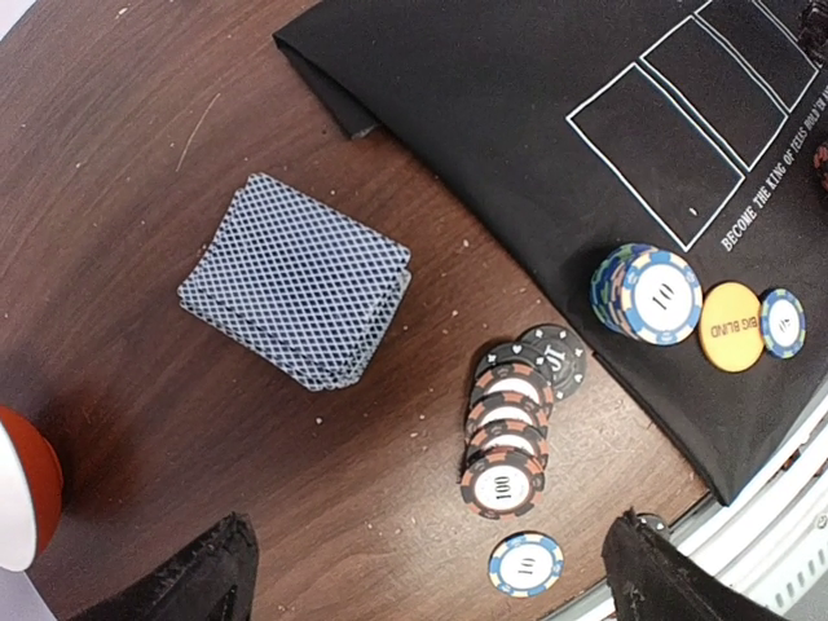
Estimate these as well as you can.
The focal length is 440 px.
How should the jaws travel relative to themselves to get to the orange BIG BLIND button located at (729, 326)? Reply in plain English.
16.0 cm right, 0.2 cm up and 11.7 cm forward in the hand's frame.
